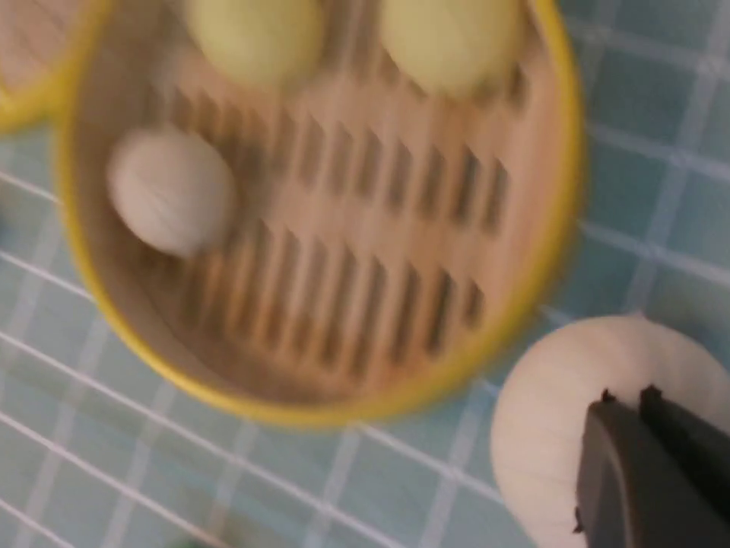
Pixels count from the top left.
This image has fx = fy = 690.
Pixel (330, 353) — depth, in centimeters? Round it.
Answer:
About 29 centimeters from the camera.
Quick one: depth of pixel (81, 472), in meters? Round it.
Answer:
I'd estimate 0.37 meters.
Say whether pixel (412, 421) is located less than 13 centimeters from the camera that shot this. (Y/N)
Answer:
N
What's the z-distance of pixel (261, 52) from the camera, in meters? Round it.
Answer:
0.29 meters or so.
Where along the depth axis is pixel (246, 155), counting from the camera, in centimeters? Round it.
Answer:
Its depth is about 31 centimeters.
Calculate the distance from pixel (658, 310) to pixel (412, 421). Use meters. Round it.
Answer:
I'd say 0.11 meters.
